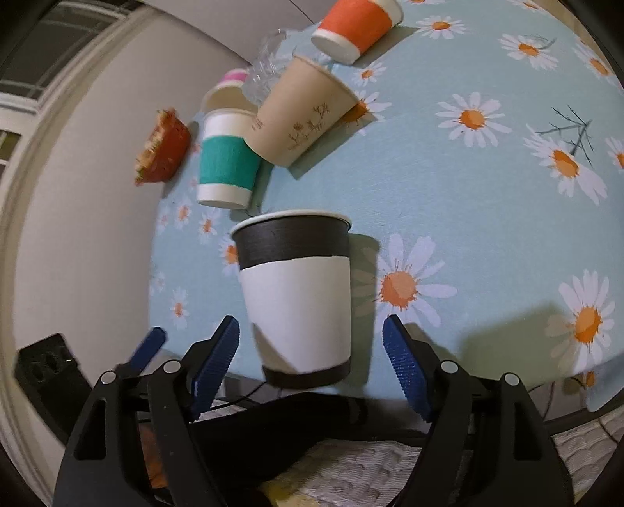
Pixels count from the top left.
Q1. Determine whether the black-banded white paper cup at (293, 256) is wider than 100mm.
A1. no

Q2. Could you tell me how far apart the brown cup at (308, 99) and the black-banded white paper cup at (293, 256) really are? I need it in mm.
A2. 120

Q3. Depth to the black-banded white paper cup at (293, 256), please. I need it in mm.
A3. 114

